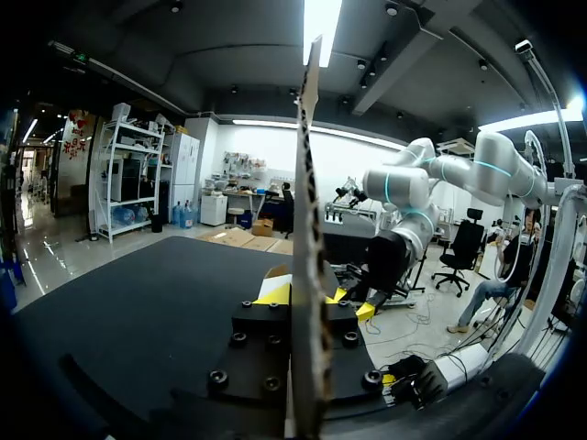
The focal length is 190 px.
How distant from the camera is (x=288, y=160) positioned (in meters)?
4.85

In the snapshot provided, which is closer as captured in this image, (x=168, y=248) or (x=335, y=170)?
(x=168, y=248)

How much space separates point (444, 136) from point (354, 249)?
529.9cm

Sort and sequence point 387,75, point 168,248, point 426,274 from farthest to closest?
point 426,274 > point 387,75 > point 168,248

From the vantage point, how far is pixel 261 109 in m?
4.32

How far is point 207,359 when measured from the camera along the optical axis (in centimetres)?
20.8

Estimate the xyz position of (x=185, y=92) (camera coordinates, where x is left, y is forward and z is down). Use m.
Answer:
(2.540, 3.292, -2.853)

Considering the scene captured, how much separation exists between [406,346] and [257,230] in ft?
10.22

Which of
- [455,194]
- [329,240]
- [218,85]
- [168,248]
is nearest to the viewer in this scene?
[168,248]

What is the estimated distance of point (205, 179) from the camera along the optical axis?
15.002 ft

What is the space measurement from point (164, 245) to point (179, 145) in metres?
3.80

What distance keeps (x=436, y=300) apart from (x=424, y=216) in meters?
2.17

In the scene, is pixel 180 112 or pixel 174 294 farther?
pixel 180 112

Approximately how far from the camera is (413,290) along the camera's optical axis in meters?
1.93

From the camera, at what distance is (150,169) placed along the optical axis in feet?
9.87

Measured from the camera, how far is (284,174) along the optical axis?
4.88 metres

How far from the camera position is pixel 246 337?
2.61 inches

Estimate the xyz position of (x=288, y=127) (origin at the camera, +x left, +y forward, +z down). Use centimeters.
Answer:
(18.4, 479.3, -232.0)

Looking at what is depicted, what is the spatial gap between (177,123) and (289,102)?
3.14 meters

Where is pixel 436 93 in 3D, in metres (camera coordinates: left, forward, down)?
(-2.831, 2.532, -2.459)

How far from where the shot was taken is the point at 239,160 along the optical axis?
4861 millimetres

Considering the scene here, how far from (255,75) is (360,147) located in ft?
10.60

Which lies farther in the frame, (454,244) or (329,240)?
(454,244)
